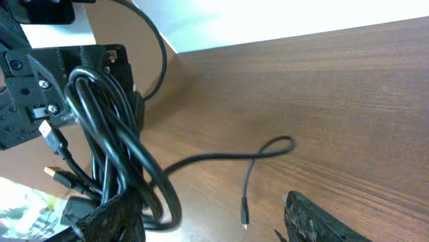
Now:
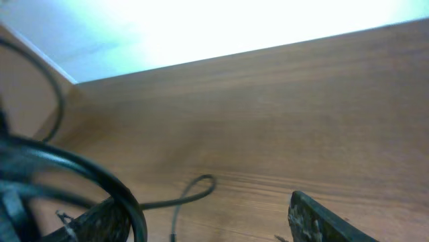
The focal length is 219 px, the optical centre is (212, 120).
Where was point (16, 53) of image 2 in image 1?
[134, 21]
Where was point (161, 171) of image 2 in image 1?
[245, 150]
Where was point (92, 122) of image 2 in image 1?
[185, 90]
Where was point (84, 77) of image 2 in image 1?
[183, 46]
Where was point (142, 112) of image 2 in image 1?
[232, 86]
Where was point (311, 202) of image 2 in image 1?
on the gripper
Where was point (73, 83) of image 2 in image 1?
[173, 50]
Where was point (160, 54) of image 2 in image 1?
[259, 27]
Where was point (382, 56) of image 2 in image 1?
out of view
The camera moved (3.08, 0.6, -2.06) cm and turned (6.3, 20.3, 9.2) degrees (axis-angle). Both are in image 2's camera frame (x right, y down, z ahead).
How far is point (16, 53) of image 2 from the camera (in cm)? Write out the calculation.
In image 1: (134, 21)
Lens distortion: small
With the camera's turn undone = (134, 21) rotated by (-6.3, -20.3, -9.2) degrees = (18, 52)
Disparity in x = 18 - 16 = 2 px, too small to triangulate
Depth by eye ~ 81.9 cm
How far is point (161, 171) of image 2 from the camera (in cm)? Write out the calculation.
In image 1: (245, 150)
Lens distortion: small
With the camera's turn undone = (245, 150) rotated by (-6.3, -20.3, -9.2) degrees = (173, 176)
Disparity in x = 173 - 161 = 12 px
Pixels from centre = 173 - 212 = -39 px
Depth = (focal length * move right - pixels from centre * move ahead) / disparity = (219 * 3.08 - (-39) * (-2.06)) / 12 = (674.52 - 80.34) / 12 = 594.18 / 12 = 49.5 cm
